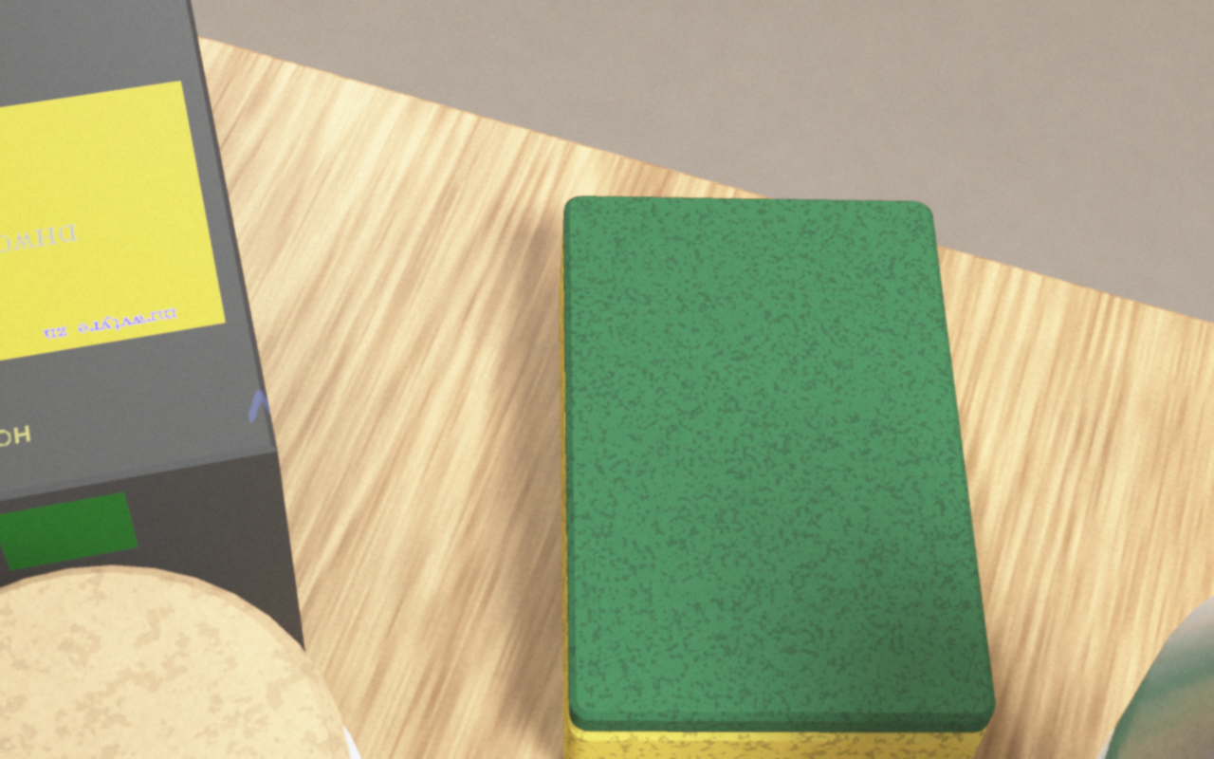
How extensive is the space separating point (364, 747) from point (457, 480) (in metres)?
0.051

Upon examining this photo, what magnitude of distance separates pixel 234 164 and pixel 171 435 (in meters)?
0.124

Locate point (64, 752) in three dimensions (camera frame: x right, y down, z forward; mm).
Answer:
(-58, 40, 237)

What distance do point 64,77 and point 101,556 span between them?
75 mm

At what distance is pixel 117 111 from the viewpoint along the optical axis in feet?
1.082

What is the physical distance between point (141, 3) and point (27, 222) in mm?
45

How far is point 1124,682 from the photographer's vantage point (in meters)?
0.363

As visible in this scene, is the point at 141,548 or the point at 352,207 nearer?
the point at 141,548

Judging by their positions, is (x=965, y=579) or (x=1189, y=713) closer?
(x=1189, y=713)

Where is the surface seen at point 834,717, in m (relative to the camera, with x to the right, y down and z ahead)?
(0.034, 0.050, 0.327)

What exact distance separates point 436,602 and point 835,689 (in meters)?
0.072

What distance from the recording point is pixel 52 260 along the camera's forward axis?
31.4 cm

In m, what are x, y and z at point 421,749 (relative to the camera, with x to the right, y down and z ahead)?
(-0.029, 0.059, 0.350)

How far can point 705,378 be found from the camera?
35.9 centimetres

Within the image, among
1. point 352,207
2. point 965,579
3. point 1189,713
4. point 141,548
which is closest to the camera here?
point 1189,713

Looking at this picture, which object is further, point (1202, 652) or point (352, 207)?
point (352, 207)

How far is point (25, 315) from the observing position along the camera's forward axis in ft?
1.012

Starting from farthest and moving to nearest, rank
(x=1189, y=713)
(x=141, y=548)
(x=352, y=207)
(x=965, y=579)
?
(x=352, y=207) > (x=965, y=579) > (x=141, y=548) > (x=1189, y=713)

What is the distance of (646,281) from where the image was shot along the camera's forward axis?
36.9cm

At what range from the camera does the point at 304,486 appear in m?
0.376

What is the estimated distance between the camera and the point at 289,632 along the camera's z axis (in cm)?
34.3

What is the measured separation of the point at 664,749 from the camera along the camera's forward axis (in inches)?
13.18

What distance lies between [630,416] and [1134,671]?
0.094 metres
